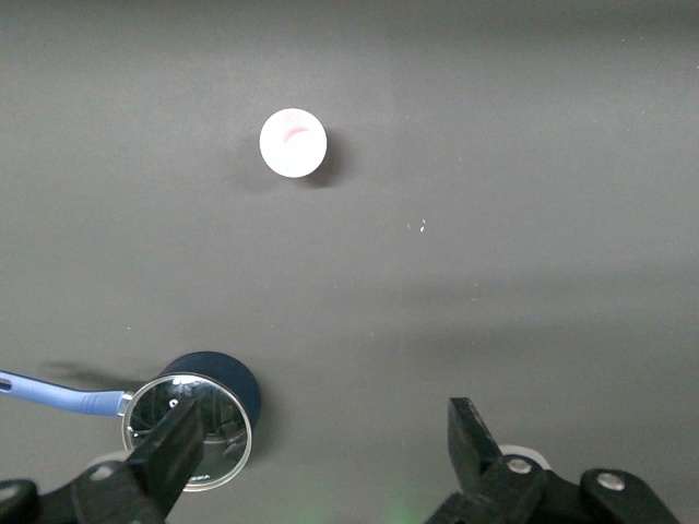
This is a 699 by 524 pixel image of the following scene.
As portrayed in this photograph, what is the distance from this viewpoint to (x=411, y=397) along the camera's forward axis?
24.98 inches

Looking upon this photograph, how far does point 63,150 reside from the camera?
56.3 cm

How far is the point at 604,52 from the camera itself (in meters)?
0.53

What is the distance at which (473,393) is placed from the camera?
0.63 meters

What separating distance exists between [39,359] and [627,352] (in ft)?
2.86

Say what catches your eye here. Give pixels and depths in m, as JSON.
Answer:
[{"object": "pink cup", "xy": [293, 142], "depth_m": 0.493}, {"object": "blue handle", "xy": [55, 391], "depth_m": 0.556}, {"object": "dark blue pot", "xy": [224, 371], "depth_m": 0.597}]

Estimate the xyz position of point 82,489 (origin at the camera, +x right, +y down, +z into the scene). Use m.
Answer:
(-0.064, 0.053, 0.100)

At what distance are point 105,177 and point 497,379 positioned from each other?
0.62 meters

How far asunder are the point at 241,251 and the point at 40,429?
0.43m

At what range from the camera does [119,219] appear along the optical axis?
582mm

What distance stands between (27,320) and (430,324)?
23.19 inches

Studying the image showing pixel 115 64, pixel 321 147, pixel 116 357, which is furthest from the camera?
pixel 116 357

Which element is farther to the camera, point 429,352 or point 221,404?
point 429,352

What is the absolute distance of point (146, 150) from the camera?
1.844 ft

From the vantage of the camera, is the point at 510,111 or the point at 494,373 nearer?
the point at 510,111

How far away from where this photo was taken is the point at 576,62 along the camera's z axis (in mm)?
531

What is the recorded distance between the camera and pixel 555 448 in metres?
0.65

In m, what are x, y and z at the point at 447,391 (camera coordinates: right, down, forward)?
(0.141, 0.186, 0.631)
